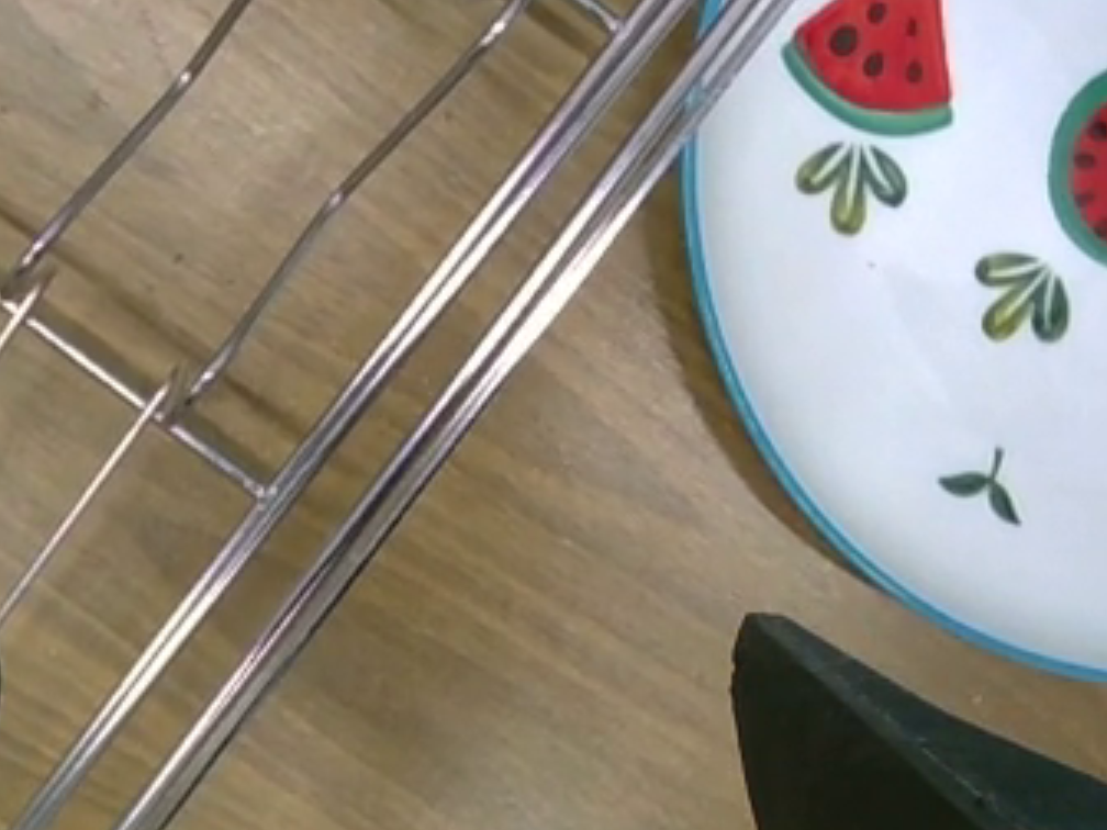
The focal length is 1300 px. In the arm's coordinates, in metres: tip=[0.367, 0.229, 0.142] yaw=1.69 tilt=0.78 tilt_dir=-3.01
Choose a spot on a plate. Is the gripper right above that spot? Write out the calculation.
Plate: pixel (1072, 199)
Going straight down, the gripper lands at: (386, 520)
Error right in the picture: about 0.138 m
Error up in the picture: about 0.064 m
Picture right, in the arm's axes = (cos(yaw), sin(yaw)) = (cos(1.69), sin(1.69)) = (-0.119, 0.993)
Picture up, in the arm's axes = (-sin(yaw), cos(yaw)) = (-0.993, -0.119)
Move = error right * picture right + error up * picture up = 0.138 * (-0.119, 0.993) + 0.064 * (-0.993, -0.119) = (-0.080, 0.129) m
Target = tip + move = (0.367, 0.229) + (-0.080, 0.129) = (0.287, 0.358) m
Distance to move = sqrt((-0.080)^2 + 0.129^2) = 0.152 m
Lined up (within 0.02 m)? 0.152 >= 0.02, so no
